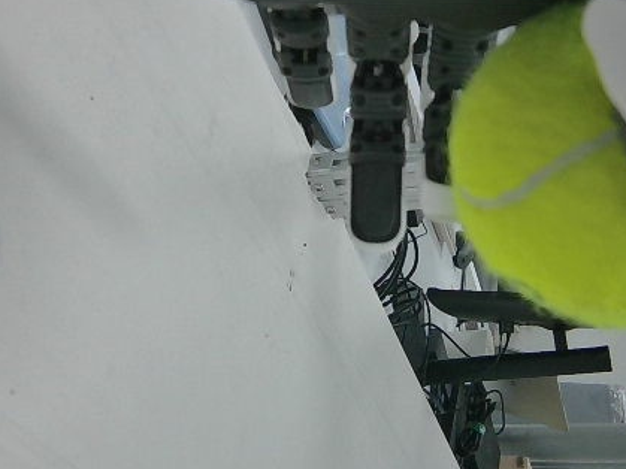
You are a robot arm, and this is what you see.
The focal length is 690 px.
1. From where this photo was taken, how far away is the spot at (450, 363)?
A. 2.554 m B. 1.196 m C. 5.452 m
B
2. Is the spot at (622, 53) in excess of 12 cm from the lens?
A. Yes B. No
B
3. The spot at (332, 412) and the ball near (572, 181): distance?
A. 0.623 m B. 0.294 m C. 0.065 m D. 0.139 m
A
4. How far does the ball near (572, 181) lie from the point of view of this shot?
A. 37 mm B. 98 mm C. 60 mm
B
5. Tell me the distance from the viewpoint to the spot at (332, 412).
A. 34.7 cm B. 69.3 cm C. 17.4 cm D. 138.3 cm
B
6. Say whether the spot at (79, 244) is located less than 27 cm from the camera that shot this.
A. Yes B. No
B
